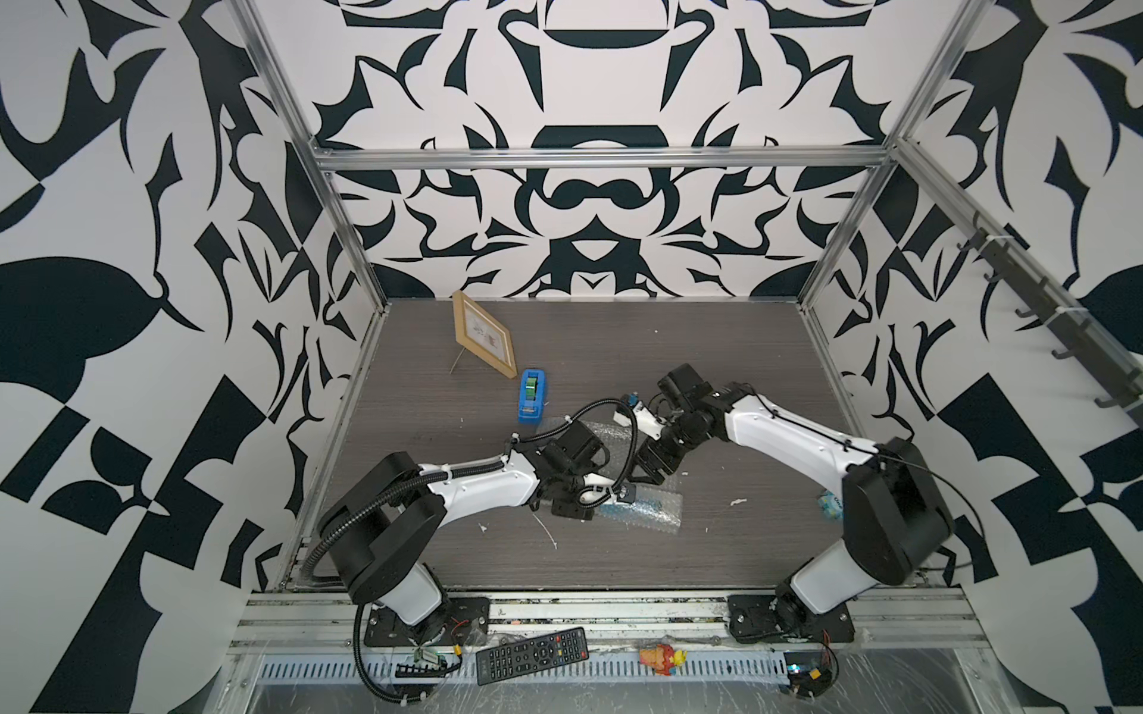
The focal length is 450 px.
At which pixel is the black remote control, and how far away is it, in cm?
(547, 650), 71.7 cm
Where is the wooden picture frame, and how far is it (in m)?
(478, 331), 1.022 m
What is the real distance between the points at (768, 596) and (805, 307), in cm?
80.7
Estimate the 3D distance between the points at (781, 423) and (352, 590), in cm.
51.0
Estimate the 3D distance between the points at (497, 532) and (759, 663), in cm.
48.7
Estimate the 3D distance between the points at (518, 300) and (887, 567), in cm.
98.9
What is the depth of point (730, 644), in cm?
73.3
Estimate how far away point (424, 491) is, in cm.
48.3
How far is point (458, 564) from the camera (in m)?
0.81
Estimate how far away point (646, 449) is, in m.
0.76
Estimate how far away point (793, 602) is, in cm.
66.8
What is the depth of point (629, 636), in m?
0.74
